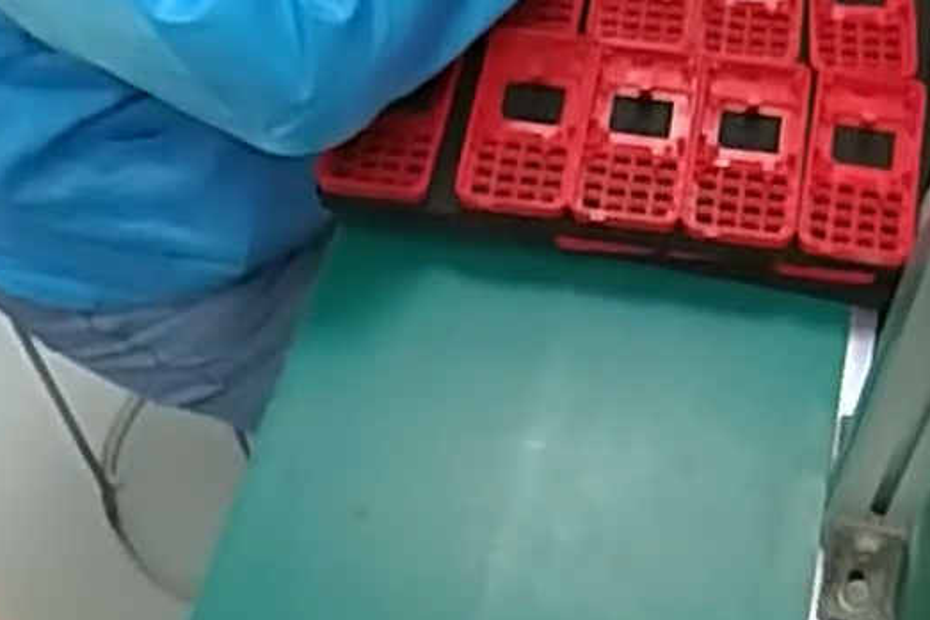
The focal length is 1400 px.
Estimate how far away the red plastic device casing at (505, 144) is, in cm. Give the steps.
Opposite edges: (541, 32), (509, 214)
True span ≈ 10.4 cm
Apparent span = √((541 - 509)² + (214 - 32)²) = 185 px
Distance = focal length · true span / apparent span = 1400 · 10.4 / 185 = 78.7 cm
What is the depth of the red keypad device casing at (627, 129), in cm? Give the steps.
Opposite edges: (648, 51), (623, 228)
True span ≈ 10.3 cm
Apparent span = √((648 - 623)² + (228 - 51)²) = 179 px
Distance = focal length · true span / apparent span = 1400 · 10.3 / 179 = 80.6 cm
